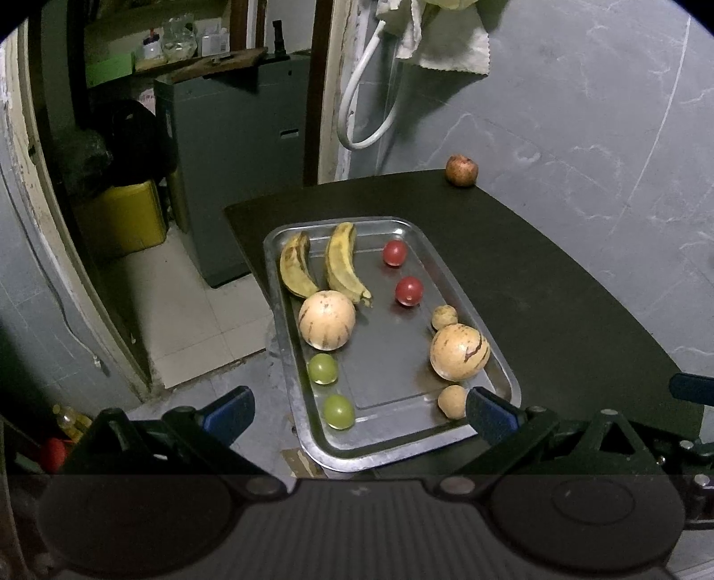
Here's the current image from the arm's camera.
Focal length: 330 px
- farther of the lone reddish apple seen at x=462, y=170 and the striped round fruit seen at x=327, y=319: The lone reddish apple.
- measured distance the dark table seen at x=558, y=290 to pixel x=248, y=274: 1.257 meters.
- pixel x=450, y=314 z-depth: 0.322 meters.
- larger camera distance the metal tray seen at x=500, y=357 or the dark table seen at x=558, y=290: The dark table.
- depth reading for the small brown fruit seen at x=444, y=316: 0.322 meters.
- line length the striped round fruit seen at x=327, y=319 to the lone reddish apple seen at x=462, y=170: 0.448 meters.
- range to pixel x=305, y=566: 0.037 meters.
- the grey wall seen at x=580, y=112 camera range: 0.372 meters.
